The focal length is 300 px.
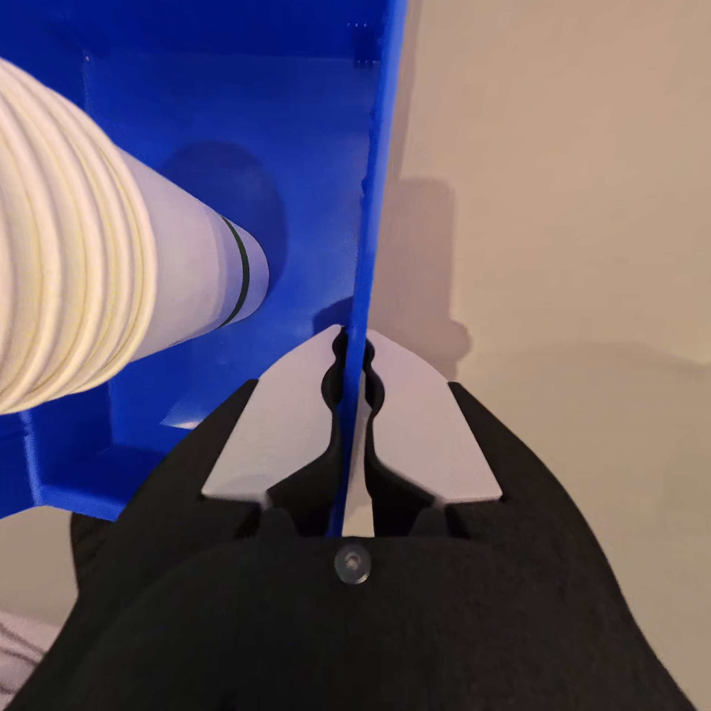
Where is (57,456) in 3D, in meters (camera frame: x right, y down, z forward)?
(-0.193, 0.065, 0.194)

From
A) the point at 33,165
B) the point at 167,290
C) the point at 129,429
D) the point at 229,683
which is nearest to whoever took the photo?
the point at 229,683

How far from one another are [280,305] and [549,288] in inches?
6.31

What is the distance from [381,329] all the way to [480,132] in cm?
11.9

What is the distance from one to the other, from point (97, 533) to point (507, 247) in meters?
0.361

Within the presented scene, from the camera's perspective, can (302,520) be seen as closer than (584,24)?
Yes

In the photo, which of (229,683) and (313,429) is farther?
(313,429)

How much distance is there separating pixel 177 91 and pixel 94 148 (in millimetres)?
147

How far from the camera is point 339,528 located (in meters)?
0.130

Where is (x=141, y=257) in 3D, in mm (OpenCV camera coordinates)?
(-59, -27, 82)

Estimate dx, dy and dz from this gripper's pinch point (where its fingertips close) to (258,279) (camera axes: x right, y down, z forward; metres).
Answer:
(-0.054, -0.033, 0.024)

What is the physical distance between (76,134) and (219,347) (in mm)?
142

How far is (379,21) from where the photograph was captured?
0.135m

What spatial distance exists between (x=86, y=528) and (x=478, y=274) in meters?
0.347

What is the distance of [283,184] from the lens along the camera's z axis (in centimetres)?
17.4

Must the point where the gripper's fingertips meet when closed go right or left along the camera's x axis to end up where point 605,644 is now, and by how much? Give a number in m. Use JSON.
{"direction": "right", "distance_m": 0.035}

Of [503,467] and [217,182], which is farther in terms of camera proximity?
[217,182]

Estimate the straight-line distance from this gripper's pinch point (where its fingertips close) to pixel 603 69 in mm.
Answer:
180

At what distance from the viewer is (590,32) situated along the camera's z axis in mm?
145

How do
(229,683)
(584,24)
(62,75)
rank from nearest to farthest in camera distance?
(229,683), (584,24), (62,75)

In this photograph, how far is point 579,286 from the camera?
0.553 ft

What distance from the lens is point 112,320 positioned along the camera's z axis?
0.080 metres

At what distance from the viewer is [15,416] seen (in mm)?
171

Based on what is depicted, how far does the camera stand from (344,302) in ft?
0.604

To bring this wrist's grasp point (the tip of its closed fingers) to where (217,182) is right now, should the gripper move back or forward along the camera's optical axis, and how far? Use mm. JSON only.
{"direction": "forward", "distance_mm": 36}

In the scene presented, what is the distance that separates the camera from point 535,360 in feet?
0.591

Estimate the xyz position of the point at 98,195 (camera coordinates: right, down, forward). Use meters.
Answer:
(-0.061, -0.038, 0.071)
